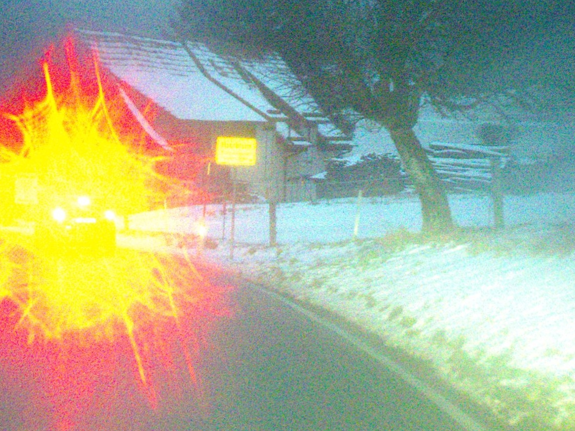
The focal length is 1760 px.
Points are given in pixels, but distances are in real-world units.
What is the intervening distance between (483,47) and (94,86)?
165 ft

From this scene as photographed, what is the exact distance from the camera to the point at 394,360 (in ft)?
56.3

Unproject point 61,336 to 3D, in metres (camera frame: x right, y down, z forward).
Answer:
(-2.60, 1.38, 20.40)

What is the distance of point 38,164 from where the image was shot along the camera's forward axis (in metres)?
73.8

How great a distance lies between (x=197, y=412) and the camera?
12.9 metres

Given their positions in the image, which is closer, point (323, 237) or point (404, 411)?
point (404, 411)

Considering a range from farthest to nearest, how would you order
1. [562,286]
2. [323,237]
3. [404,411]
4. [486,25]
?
[323,237] > [486,25] > [562,286] > [404,411]

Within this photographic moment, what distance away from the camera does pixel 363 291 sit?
81.9 feet

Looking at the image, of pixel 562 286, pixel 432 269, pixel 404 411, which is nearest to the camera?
pixel 404 411

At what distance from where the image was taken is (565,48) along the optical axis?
30.3m

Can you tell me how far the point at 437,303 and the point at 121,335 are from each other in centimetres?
368

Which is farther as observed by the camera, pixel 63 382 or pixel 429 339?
pixel 429 339

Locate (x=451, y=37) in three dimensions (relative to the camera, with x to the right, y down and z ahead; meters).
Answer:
(2.65, -2.86, 28.40)

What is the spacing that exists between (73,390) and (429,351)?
4.16 metres

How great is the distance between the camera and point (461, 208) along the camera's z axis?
2983 cm

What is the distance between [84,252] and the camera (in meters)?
44.2

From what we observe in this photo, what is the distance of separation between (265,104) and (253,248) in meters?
3.30

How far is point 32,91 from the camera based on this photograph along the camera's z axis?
7735cm

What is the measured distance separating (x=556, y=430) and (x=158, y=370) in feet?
19.0

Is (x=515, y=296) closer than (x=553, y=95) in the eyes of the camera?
Yes

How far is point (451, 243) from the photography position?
93.1ft

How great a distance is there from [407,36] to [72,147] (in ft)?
159

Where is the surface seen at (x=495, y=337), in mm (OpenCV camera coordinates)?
(1839, 1068, 15484)
